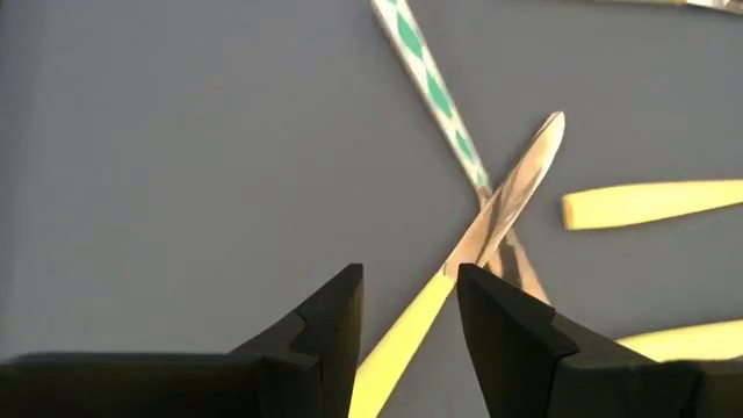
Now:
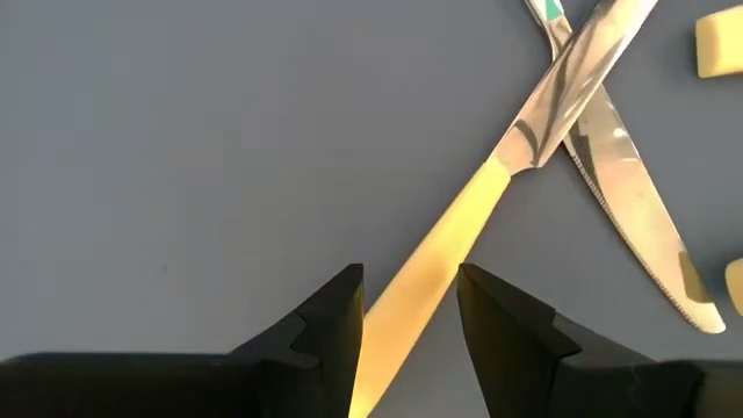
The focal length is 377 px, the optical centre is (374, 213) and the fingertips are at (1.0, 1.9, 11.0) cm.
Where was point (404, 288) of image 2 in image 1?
[388, 346]
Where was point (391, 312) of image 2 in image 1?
[379, 363]
